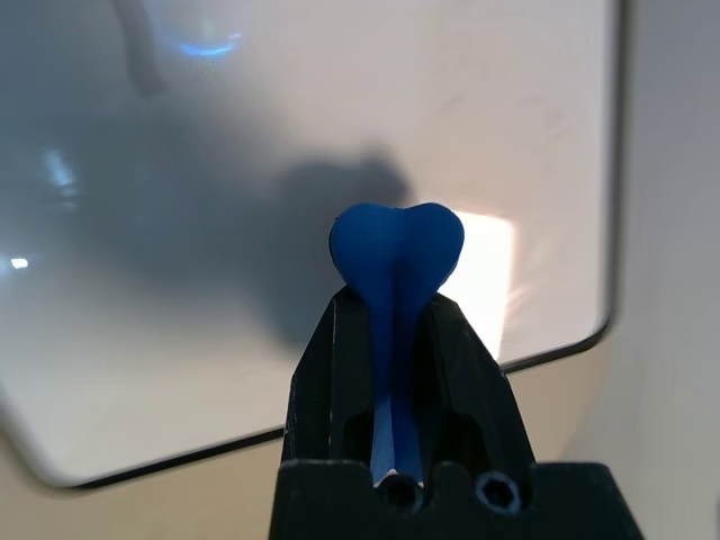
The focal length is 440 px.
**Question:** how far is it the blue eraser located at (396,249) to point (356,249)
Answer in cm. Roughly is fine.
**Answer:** roughly 1 cm

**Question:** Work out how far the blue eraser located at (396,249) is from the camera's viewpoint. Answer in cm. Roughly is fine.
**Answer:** roughly 11 cm

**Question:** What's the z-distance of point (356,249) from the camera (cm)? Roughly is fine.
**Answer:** roughly 11 cm

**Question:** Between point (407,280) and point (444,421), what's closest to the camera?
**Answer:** point (444,421)

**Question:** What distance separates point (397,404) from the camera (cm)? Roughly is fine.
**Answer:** roughly 10 cm

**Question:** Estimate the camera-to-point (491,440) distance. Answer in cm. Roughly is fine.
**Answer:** roughly 7 cm

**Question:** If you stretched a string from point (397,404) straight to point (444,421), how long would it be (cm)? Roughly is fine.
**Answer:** roughly 3 cm

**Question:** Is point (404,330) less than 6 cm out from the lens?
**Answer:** no

